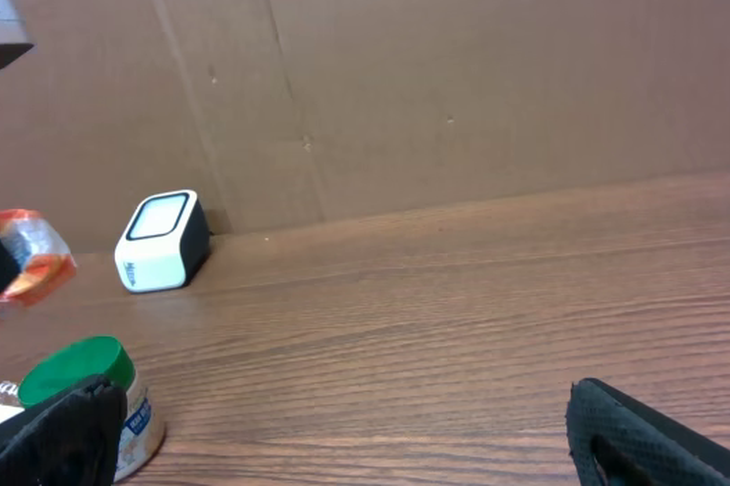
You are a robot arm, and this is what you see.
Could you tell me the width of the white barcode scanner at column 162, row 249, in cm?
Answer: 11.8 cm, roughly.
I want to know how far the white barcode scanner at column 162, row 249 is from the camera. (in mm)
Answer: Roughly 539 mm.
